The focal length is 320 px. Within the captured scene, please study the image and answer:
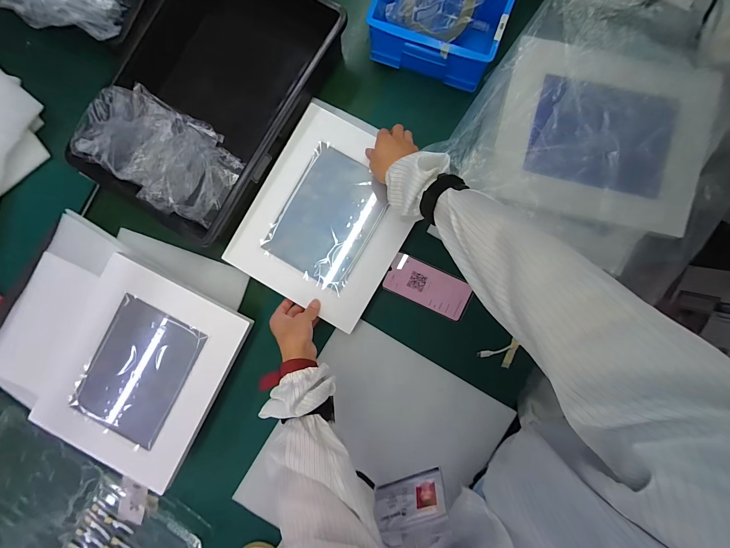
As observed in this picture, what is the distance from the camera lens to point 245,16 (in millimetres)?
580

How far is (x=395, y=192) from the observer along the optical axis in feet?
1.351

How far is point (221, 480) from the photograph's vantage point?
1.841 feet

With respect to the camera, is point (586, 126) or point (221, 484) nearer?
point (586, 126)

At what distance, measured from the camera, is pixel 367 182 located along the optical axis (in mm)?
517

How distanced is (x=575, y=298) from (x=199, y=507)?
26.41 inches

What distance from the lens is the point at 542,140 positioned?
1.517ft

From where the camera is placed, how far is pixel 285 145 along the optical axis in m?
0.536

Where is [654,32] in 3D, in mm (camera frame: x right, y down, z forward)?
(396, -330, 433)

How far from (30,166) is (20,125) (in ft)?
0.233

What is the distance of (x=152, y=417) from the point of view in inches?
19.54

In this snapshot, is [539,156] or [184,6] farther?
[184,6]

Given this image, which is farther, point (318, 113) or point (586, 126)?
point (318, 113)

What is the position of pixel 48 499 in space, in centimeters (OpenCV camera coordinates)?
(-57.5, 40.9, 57.4)

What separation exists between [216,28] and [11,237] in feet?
1.776

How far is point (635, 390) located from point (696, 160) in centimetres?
48.8

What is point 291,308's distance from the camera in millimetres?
531

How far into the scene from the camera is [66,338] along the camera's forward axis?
514mm

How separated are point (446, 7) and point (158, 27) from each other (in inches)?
18.70

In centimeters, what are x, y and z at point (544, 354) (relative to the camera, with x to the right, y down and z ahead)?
(13.8, 6.1, 24.2)

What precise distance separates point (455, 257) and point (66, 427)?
0.651 metres
